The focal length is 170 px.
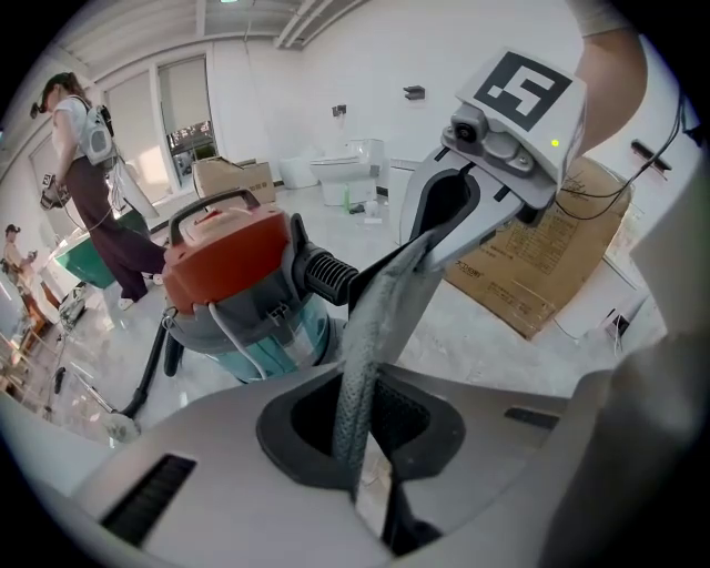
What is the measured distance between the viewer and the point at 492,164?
88mm

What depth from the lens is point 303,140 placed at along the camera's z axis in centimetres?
222.6

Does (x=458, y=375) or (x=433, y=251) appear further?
(x=458, y=375)

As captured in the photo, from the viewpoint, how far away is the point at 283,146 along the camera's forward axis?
2270 millimetres

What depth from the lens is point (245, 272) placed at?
175 millimetres

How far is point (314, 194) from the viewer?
1952 millimetres

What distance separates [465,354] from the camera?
480mm

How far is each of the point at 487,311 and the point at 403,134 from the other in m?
1.715

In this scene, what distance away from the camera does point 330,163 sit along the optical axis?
124.1cm

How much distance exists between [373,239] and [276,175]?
8.697 feet

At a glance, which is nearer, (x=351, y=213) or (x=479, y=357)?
(x=479, y=357)

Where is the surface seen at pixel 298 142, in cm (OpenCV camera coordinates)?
(-93.6, -235.4, 227.3)

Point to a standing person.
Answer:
(93,200)

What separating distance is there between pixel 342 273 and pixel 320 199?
6.224ft

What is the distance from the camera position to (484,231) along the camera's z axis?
0.101 m

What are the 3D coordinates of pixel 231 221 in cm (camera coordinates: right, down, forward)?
(-16.7, -8.2, 19.1)

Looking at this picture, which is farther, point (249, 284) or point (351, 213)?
point (351, 213)

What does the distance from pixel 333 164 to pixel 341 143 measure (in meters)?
1.116
